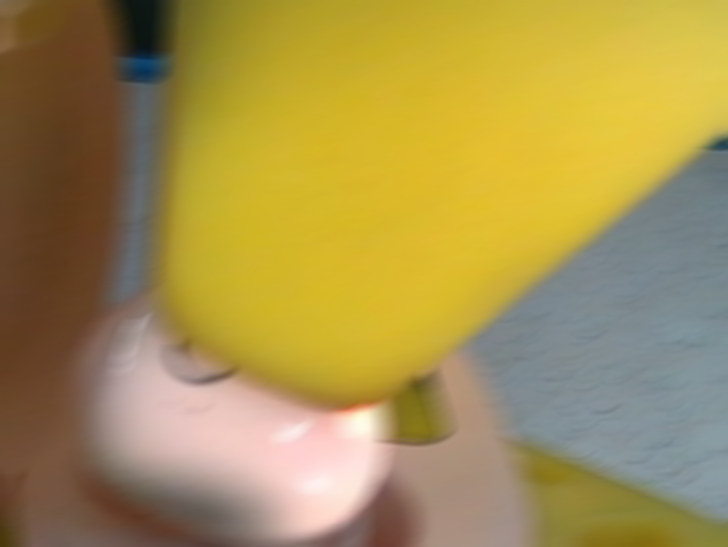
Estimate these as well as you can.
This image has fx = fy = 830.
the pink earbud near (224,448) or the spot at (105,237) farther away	the spot at (105,237)
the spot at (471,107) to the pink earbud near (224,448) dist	1.1 inches
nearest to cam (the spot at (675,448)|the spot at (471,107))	the spot at (471,107)
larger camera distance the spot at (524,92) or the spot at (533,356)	the spot at (533,356)
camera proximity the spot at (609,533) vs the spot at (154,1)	the spot at (609,533)
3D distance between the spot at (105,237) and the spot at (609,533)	2.3 inches
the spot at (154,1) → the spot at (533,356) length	18.5 inches
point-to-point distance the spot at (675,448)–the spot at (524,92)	13.0 inches
